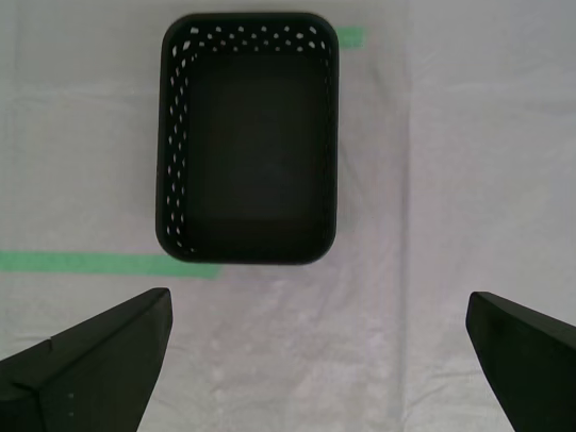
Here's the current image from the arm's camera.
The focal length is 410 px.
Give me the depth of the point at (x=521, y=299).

14.0 in

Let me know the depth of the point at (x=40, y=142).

15.0 in

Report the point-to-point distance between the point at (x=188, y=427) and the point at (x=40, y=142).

11.6 in

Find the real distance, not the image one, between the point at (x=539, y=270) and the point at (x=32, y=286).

17.9 in

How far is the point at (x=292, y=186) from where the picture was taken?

14.5 in

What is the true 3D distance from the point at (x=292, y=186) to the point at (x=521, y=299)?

8.7 in

